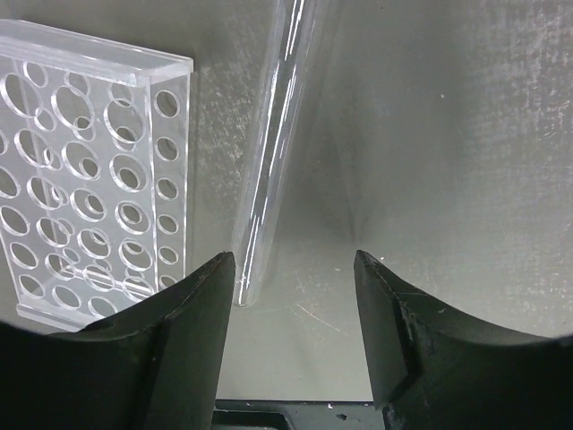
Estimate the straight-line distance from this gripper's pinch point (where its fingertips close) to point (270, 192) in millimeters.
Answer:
31

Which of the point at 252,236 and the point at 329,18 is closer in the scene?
the point at 329,18

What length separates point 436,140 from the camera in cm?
12.6

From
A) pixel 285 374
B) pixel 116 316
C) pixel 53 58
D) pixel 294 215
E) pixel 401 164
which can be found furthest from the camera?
pixel 285 374

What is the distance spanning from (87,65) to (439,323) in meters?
0.12

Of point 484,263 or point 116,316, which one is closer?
point 116,316

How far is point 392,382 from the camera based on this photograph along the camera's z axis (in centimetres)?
8.9

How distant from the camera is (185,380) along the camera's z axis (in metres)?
0.08

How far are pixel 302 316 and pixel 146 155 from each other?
110 millimetres

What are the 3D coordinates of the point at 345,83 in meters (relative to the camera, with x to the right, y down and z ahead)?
(0.019, -0.047, 0.124)

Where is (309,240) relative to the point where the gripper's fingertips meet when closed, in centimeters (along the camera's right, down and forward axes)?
(0.7, -0.8, 1.0)

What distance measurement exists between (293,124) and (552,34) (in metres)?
0.09

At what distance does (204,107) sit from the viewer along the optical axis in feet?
0.46

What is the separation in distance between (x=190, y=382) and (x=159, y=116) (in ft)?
0.33

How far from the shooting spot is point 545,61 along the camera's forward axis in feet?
0.35

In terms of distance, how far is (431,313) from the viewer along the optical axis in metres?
0.08

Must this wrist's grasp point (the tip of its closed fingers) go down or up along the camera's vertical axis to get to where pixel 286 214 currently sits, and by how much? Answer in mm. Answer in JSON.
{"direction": "up", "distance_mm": 20}

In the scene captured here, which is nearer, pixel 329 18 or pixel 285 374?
pixel 329 18

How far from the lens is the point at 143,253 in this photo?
175 mm

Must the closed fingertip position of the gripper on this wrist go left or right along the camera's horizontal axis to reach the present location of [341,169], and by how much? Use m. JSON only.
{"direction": "right", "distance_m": 0.019}

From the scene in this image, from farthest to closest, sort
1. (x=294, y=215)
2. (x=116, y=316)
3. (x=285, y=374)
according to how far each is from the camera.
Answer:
(x=285, y=374) > (x=294, y=215) > (x=116, y=316)

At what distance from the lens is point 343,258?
16.0cm

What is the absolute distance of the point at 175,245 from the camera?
0.573 ft

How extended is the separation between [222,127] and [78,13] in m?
0.07

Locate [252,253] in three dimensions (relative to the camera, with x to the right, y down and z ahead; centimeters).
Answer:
(-1.9, 1.8, 17.0)

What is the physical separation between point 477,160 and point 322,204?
0.200 feet

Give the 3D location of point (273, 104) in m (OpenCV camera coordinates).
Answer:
(-0.007, -0.042, 0.133)
